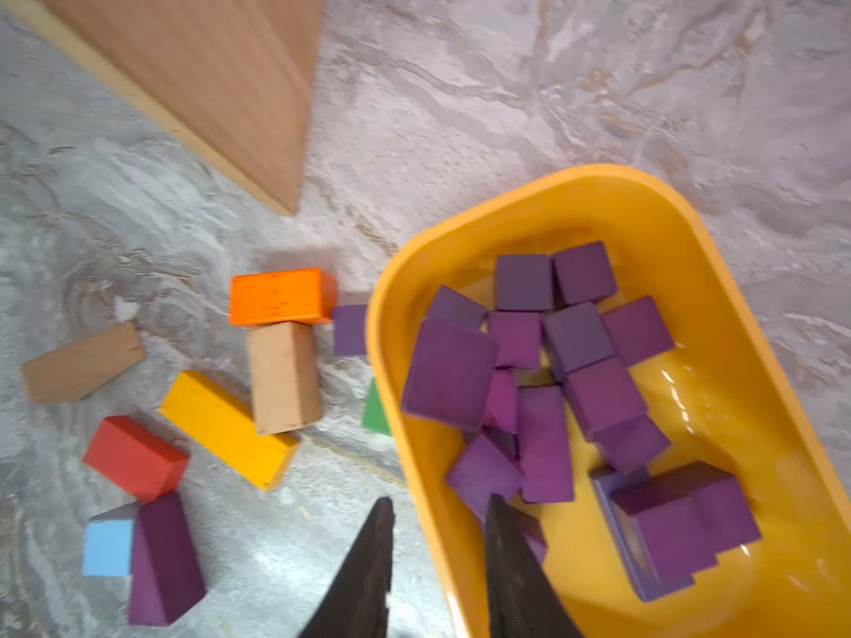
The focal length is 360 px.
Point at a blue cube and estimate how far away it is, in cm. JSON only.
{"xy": [112, 526], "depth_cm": 21.2}
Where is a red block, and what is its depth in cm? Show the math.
Location: (141, 463)
Edge pixels: (96, 434), (176, 487)
Apparent size = √((176 − 96)² + (487 − 434)²) = 96 px
True size ≈ 6.3 cm
Depth = focal length × true size ÷ apparent size = 360 × 6.3 ÷ 96 = 23.6 cm
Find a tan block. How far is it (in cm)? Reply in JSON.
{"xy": [282, 351], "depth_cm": 21.6}
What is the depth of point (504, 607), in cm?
7.1
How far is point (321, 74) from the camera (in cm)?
27.3
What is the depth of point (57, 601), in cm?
24.0
